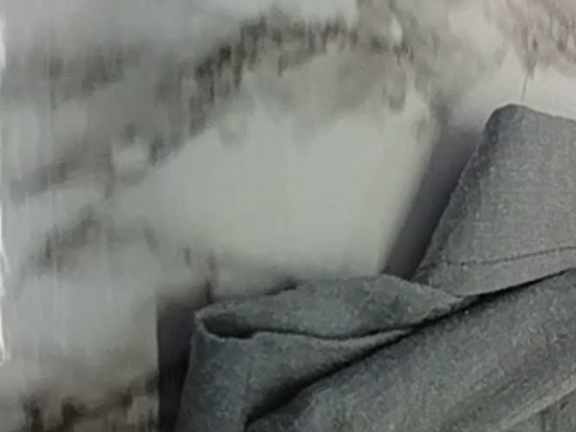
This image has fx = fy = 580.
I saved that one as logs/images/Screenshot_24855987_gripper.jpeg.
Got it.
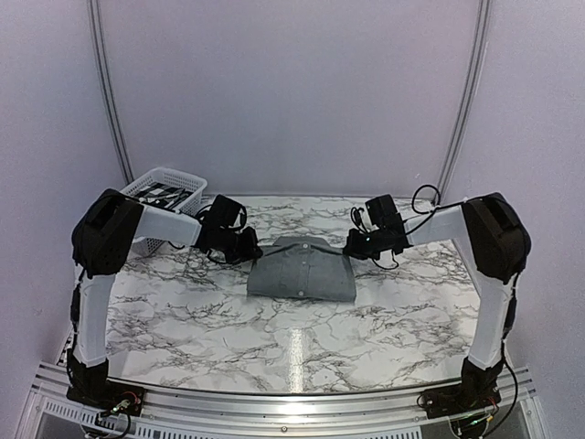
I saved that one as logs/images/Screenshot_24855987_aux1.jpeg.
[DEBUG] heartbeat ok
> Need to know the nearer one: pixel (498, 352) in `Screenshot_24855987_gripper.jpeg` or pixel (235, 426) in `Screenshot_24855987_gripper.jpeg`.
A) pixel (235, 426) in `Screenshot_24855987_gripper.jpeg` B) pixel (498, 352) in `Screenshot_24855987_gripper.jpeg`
A
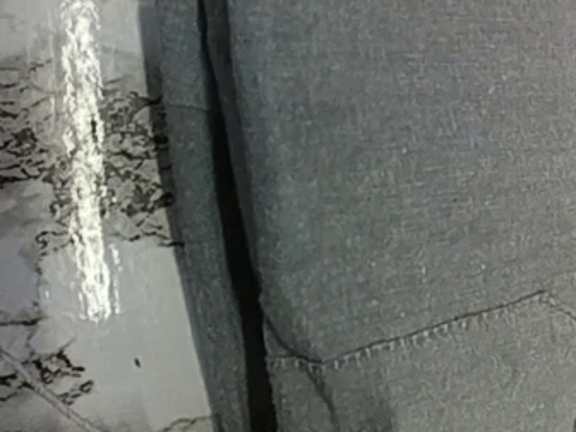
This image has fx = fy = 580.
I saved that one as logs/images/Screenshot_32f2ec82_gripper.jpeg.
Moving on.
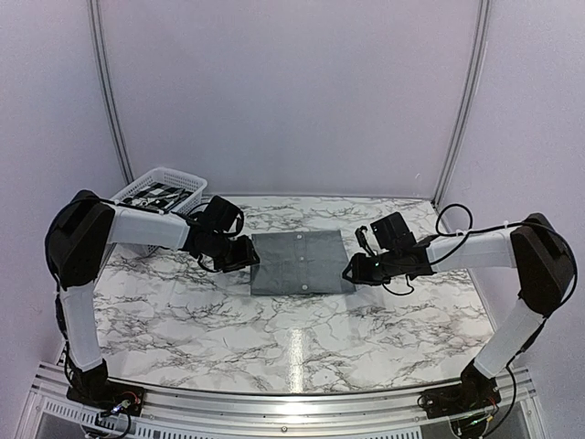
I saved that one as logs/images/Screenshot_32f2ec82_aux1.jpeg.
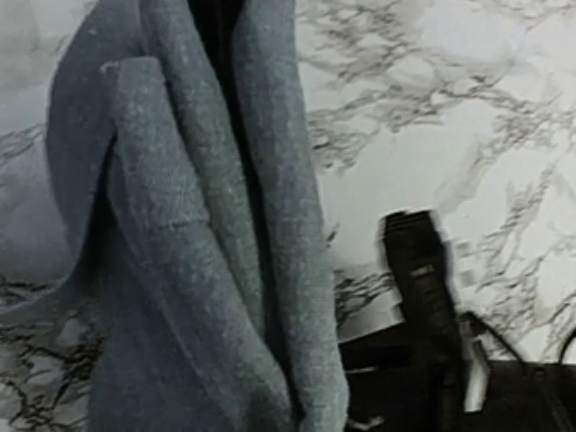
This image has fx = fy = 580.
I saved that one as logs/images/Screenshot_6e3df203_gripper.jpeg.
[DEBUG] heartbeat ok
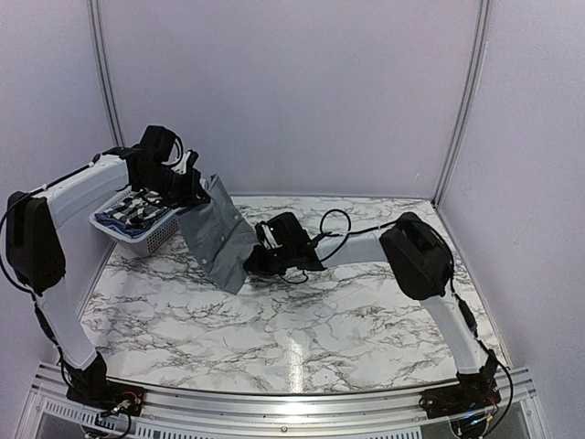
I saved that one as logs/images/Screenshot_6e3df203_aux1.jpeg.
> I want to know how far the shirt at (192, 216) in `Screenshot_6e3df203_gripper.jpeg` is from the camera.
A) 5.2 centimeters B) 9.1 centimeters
B
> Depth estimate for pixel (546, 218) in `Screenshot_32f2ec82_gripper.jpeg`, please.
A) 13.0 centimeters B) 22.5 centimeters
A
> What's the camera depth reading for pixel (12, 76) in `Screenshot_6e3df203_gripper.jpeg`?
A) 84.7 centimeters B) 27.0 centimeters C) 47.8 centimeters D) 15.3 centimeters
B
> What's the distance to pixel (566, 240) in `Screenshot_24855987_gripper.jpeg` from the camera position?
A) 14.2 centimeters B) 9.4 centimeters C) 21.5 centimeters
A
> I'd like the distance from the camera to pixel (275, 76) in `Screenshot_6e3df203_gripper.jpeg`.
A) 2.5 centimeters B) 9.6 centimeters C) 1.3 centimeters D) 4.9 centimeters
B
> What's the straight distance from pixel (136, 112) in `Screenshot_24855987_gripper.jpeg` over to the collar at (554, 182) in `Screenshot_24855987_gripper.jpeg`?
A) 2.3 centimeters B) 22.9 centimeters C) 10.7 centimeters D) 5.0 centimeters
C
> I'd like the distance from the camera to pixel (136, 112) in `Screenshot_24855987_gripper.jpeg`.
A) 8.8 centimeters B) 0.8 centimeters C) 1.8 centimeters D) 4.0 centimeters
A
